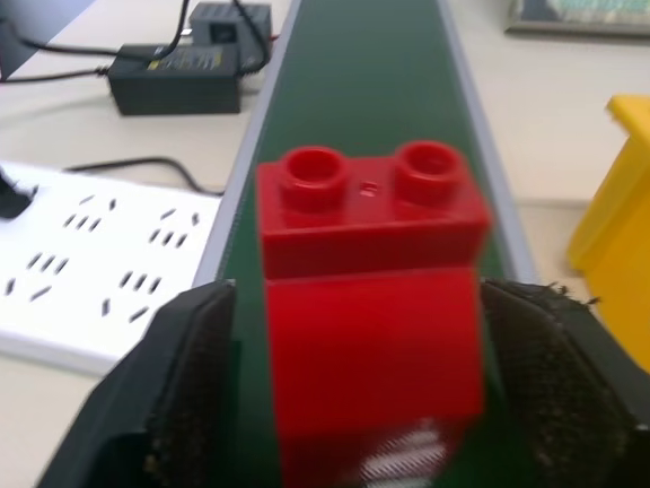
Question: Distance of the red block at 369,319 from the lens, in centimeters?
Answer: 8.0 cm

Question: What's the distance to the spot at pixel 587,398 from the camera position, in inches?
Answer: 2.5 in

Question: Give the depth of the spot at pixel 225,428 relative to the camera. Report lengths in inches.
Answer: 3.5 in

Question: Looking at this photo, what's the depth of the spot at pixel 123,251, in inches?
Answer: 7.5 in

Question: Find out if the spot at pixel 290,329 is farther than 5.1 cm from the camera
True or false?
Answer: true

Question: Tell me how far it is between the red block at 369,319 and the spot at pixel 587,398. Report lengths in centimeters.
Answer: 3.6 cm

